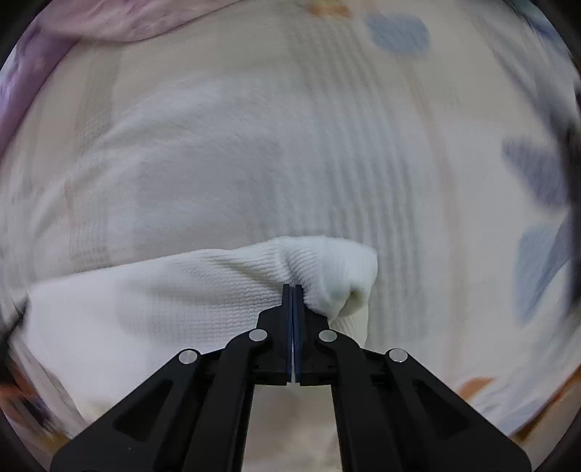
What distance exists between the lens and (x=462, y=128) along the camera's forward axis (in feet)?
0.415

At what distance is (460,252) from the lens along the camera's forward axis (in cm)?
12.2

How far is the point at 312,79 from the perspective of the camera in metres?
0.133

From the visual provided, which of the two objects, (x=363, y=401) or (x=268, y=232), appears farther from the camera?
(x=268, y=232)

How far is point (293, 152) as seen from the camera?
133 millimetres

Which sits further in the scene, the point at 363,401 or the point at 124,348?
the point at 124,348

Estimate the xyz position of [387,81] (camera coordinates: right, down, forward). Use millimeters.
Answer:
(73, -117, 129)

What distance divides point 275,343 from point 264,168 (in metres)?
0.098

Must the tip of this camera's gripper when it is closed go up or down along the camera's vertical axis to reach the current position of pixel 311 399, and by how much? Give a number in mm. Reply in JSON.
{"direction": "down", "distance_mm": 79}

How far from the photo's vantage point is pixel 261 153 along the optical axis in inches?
5.19

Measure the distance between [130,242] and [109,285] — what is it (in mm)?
42

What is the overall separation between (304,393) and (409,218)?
0.137 metres

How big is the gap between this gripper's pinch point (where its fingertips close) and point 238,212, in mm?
60

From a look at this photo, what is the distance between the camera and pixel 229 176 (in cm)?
13.1

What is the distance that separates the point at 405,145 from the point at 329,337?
0.437ft

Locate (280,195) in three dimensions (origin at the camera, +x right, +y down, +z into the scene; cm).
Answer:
(-0.6, -2.3, 12.9)

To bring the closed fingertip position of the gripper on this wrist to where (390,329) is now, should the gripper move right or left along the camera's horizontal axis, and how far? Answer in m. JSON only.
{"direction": "right", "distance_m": 0.061}

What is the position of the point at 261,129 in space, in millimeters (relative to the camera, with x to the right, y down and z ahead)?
(-20, -71, 137)

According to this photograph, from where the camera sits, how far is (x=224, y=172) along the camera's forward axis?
5.17 inches

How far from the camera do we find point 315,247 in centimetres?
11.0

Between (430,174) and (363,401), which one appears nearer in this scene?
(363,401)

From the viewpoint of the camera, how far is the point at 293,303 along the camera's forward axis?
0.324ft

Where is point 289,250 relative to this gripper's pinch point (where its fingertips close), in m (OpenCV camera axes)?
(-0.002, -0.029, -0.017)

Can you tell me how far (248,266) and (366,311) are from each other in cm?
7.1

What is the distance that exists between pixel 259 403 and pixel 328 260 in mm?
124
